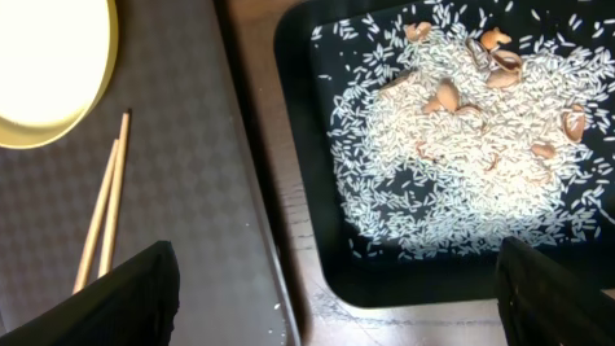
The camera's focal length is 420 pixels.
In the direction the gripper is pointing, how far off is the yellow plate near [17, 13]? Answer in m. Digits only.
0.264
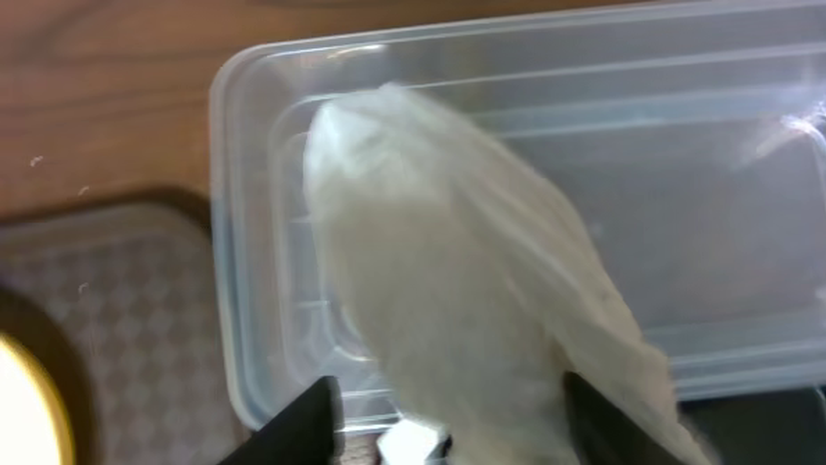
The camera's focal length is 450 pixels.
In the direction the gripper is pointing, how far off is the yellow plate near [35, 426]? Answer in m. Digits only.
0.098
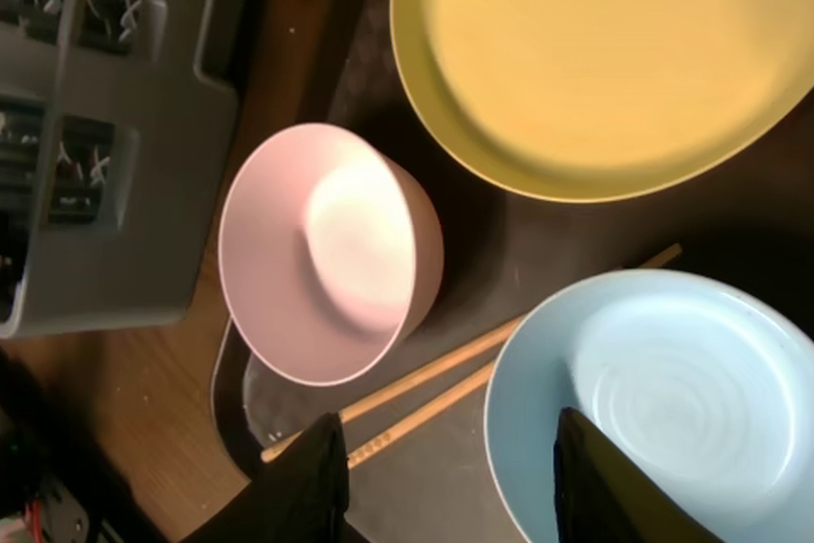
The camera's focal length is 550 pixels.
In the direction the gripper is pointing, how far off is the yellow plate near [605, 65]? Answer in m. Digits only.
0.169
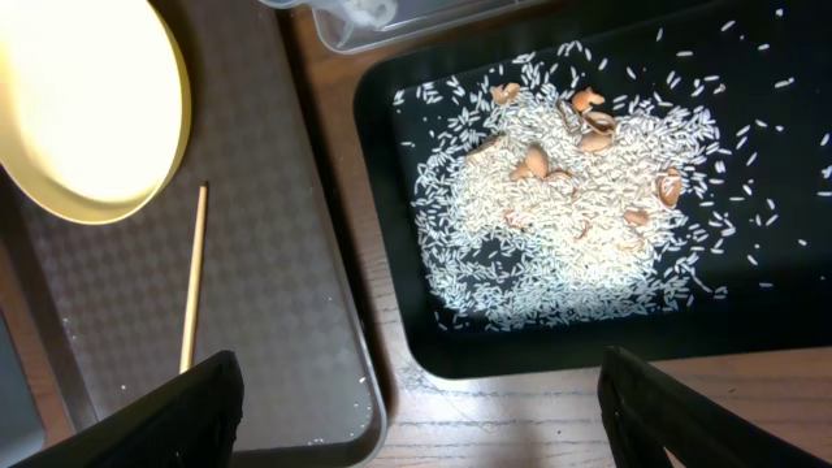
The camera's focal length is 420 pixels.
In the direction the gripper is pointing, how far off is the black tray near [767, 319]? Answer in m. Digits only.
0.119
